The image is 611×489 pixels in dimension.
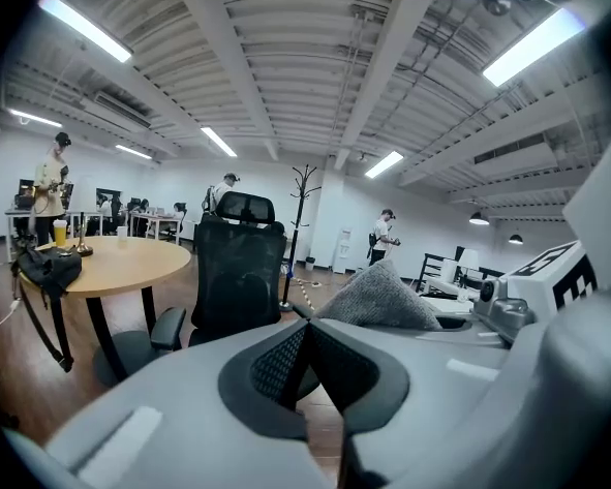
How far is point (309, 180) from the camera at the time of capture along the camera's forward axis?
3836 millimetres

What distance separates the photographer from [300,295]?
7.523ft

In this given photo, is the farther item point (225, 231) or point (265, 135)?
point (265, 135)

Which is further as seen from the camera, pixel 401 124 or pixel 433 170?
pixel 433 170

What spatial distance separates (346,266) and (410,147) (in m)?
3.125

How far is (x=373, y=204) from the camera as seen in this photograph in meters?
3.964

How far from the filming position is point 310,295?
92.84 inches

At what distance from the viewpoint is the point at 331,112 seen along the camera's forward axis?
6.874ft

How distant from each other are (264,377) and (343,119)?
3.176 metres

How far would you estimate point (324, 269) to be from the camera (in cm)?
402.2

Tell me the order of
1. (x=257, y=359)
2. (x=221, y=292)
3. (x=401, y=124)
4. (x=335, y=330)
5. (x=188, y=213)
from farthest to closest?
1. (x=188, y=213)
2. (x=401, y=124)
3. (x=221, y=292)
4. (x=335, y=330)
5. (x=257, y=359)

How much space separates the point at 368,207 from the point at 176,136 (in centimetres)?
541.1

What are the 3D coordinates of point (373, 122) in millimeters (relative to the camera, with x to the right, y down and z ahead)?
(1149, -2056, 2112)

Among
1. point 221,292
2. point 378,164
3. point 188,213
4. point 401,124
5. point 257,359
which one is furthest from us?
point 188,213

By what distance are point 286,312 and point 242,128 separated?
3.673m

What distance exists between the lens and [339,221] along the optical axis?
395.5cm

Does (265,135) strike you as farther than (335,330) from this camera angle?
Yes

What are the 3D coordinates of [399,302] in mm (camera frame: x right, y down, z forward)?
(73, 45, 106)

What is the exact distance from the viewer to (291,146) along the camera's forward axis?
351.1 cm

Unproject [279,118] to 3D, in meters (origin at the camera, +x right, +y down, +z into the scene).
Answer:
(-0.480, -2.371, 2.441)

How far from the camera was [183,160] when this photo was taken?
3533 millimetres

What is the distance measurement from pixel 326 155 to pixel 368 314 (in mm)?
4347

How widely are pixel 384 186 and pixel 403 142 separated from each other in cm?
159.8
